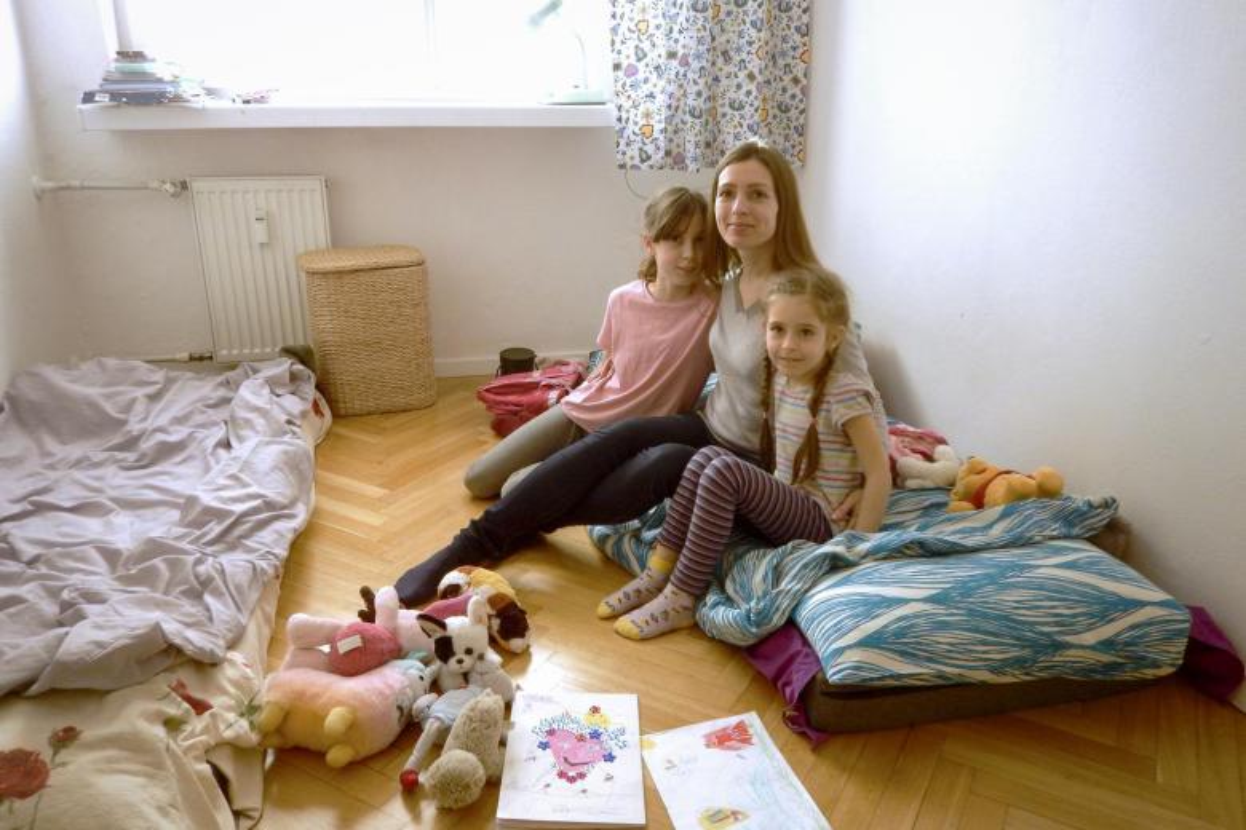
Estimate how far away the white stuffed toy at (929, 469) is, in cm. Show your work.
Edge pixels: (895, 465), (961, 465)
True size ~ 15.1 cm
Apparent size = 961 - 895 = 66 px
Focal length ~ 890 px
Depth = focal length * true size / apparent size = 890 * 15.1 / 66 = 203.6 cm
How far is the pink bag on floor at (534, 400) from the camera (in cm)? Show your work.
Edge pixels: (490, 424), (583, 365)
True size ~ 34.2 cm
Apparent size = sqrt((583 - 490)**2 + (424 - 365)**2) = 110 px
Depth = focal length * true size / apparent size = 890 * 34.2 / 110 = 276.7 cm
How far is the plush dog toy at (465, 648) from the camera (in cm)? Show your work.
Edge pixels: (474, 595), (508, 703)
True size ~ 19.9 cm
Apparent size = sqrt((508 - 474)**2 + (703 - 595)**2) = 113 px
Depth = focal length * true size / apparent size = 890 * 19.9 / 113 = 156.7 cm
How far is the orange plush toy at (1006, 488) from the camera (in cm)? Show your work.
Edge pixels: (952, 487), (1063, 479)
True size ~ 23.7 cm
Apparent size = sqrt((1063 - 952)**2 + (487 - 479)**2) = 111 px
Depth = focal length * true size / apparent size = 890 * 23.7 / 111 = 190.0 cm
